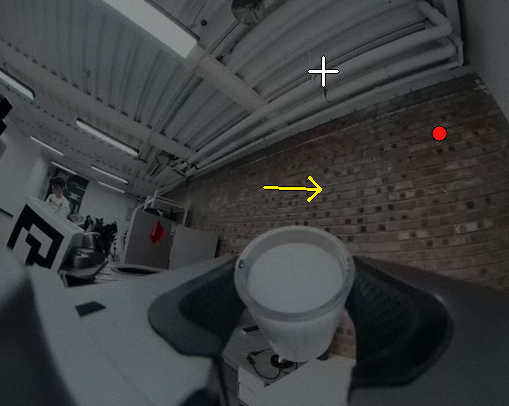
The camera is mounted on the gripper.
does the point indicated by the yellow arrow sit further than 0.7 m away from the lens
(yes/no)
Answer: yes
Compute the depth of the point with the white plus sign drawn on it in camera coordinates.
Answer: around 1.16 m
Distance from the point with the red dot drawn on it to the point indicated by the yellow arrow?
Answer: around 0.92 m
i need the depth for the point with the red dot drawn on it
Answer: around 0.64 m
